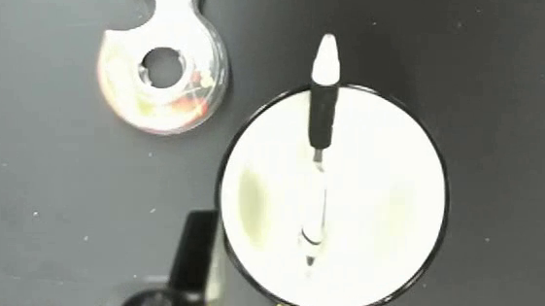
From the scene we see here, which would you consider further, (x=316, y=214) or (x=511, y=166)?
(x=511, y=166)

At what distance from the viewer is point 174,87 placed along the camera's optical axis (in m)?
0.364

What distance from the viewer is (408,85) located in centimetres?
38.1

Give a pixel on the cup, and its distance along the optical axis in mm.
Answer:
(383, 209), 293 mm

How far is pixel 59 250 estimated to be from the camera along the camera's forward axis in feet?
1.228

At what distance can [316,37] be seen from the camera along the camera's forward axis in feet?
1.247

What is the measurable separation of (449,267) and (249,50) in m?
0.158

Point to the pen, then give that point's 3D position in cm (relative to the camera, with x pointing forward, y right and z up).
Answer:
[323, 117], at (29.0, 2.1, 1.5)

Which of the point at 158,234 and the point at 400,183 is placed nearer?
the point at 400,183

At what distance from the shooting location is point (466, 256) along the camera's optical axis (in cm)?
38.1

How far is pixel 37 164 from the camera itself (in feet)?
1.230

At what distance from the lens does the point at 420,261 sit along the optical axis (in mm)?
292

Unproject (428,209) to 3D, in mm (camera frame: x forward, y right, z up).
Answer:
(293, 65, -23)

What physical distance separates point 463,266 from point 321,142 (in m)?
0.137

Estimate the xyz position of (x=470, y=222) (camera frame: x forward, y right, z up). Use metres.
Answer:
(0.381, 0.107, -0.038)

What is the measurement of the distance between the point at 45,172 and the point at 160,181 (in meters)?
0.060

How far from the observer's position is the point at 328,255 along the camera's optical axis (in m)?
0.290

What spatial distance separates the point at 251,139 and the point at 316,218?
0.042 meters
